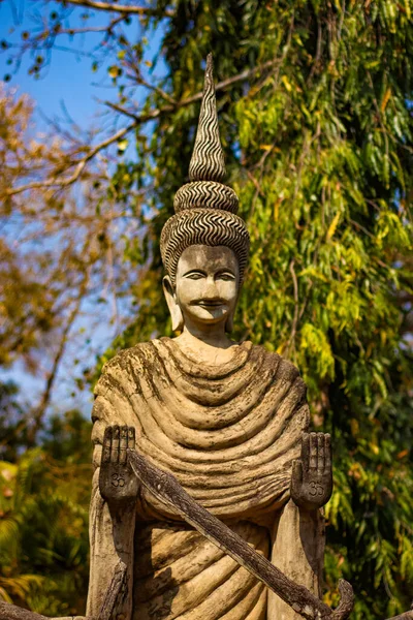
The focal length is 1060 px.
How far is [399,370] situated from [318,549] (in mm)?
5731

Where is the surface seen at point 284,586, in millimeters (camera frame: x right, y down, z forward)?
(338, 1197, 4578)

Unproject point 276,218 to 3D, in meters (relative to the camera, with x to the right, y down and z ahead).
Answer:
(0.65, -0.85, 9.81)

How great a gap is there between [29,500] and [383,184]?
5.83 metres

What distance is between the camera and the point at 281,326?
9.55m

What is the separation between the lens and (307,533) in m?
5.28

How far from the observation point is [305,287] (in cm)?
958

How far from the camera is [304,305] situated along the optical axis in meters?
9.42

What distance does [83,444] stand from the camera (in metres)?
15.7

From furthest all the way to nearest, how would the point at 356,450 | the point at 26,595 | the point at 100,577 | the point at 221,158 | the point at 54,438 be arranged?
the point at 54,438
the point at 26,595
the point at 356,450
the point at 221,158
the point at 100,577

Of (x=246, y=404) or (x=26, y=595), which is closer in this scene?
(x=246, y=404)

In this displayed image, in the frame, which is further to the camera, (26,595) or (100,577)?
(26,595)

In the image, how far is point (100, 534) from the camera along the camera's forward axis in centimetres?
512

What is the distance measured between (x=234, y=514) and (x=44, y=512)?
26.9ft

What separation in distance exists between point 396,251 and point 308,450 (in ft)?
21.0

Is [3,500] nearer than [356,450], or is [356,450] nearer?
[356,450]

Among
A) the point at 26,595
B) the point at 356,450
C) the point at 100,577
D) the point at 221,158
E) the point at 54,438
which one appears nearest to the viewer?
the point at 100,577

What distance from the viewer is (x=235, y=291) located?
5.92 meters

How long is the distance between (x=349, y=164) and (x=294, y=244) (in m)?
0.92

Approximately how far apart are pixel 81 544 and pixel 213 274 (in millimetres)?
7122

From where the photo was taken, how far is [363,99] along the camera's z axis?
9961mm

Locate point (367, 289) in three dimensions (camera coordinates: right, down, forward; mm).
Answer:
(1458, -183, 9594)

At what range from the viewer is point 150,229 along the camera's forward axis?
1132 cm
